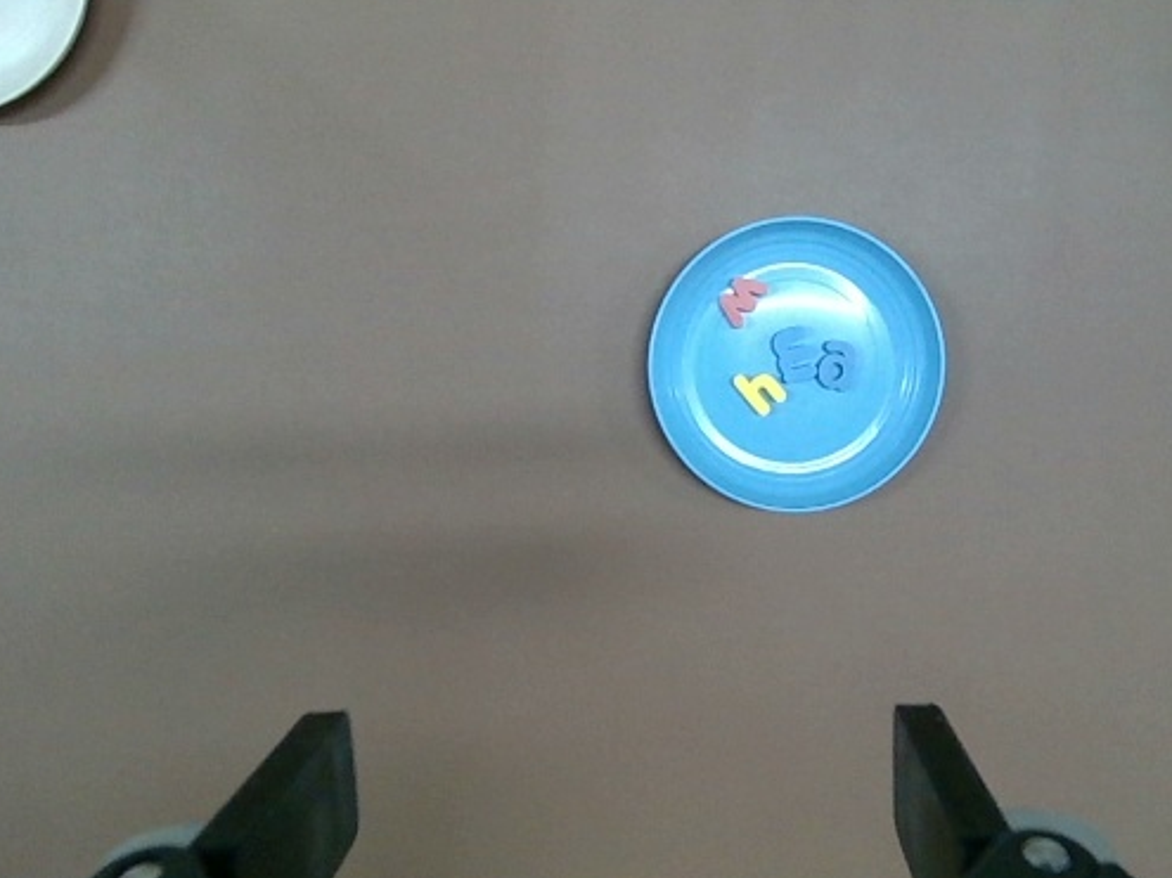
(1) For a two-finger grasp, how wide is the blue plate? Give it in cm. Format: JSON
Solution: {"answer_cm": 19.9}
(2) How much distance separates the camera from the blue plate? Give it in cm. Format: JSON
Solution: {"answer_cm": 63.1}
